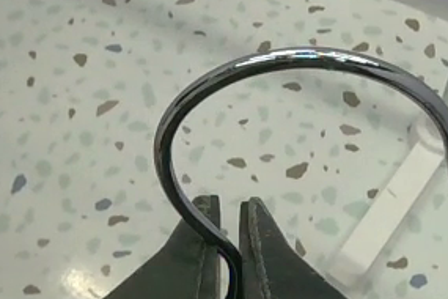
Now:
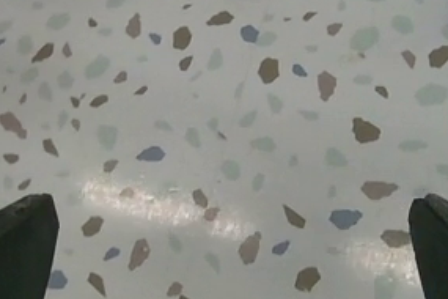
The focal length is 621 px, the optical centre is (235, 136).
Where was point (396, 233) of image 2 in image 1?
out of view
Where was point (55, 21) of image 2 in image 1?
hidden
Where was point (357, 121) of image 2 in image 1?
out of view
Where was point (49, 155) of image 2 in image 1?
out of view
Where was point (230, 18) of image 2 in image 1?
out of view
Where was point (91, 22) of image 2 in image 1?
hidden
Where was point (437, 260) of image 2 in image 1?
on the gripper
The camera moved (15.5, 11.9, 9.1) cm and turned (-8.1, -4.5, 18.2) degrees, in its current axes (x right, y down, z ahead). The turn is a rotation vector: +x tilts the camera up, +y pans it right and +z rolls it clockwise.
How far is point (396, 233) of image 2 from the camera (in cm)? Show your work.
In image 1: out of view, so can't triangulate
Estimated depth ≈ 35.8 cm
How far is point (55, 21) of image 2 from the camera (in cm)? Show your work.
In image 1: hidden, so can't triangulate
Estimated depth ≈ 47.9 cm
